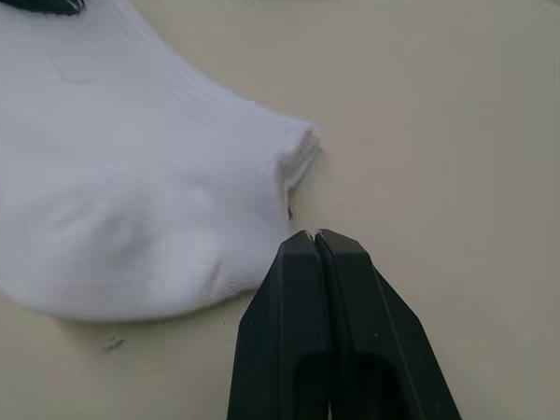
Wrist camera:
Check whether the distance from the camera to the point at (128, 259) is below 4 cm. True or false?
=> False.
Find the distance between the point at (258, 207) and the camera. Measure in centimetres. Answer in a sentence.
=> The picture puts the point at (258, 207) at a depth of 10.9 cm.
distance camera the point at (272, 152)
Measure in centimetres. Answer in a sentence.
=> In camera coordinates, the point at (272, 152) has a depth of 12.3 cm.
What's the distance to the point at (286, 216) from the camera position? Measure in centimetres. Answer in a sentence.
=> Relative to the camera, the point at (286, 216) sits at a depth of 11.0 cm.
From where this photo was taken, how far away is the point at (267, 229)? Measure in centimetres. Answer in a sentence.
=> The camera sees the point at (267, 229) at a depth of 10.4 cm.
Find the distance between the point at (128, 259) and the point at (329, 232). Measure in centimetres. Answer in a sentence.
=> From the point at (128, 259) to the point at (329, 232) it is 5.1 cm.
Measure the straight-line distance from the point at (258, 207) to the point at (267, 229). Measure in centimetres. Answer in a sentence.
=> The point at (258, 207) and the point at (267, 229) are 0.8 cm apart.
